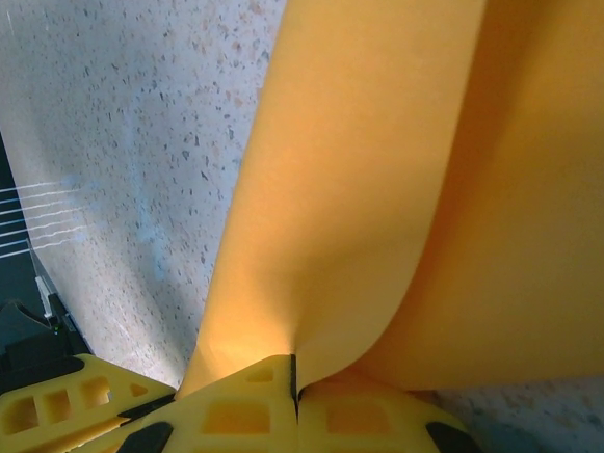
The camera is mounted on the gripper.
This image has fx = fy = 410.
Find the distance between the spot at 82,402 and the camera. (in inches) 5.5 inches
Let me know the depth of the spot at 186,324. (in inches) 6.5 inches
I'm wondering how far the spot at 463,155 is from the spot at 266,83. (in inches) 1.5 inches
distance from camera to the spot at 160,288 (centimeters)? 17.8 centimeters
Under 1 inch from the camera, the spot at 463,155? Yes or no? No
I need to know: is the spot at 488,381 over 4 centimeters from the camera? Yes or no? Yes
